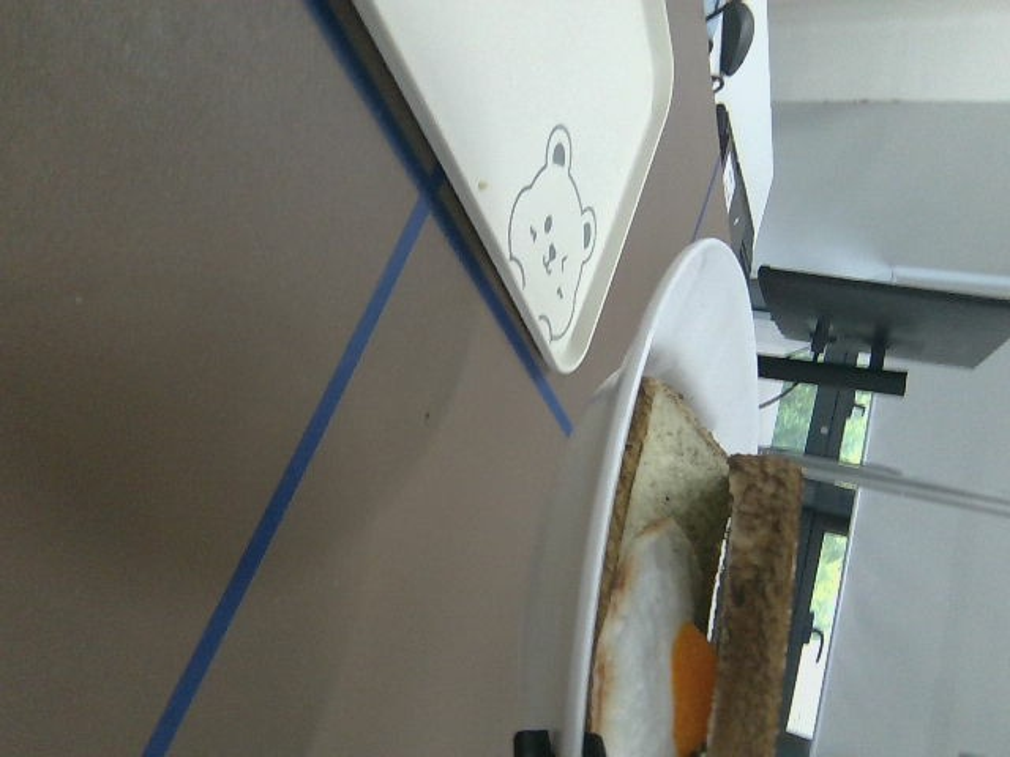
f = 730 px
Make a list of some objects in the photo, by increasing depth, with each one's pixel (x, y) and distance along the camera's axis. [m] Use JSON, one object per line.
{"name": "fried egg", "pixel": [654, 675], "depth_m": 0.181}
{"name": "bread slice", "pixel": [756, 592], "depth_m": 0.182}
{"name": "bread slice", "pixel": [673, 466], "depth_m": 0.200}
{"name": "white bear tray", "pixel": [546, 120], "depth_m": 0.401}

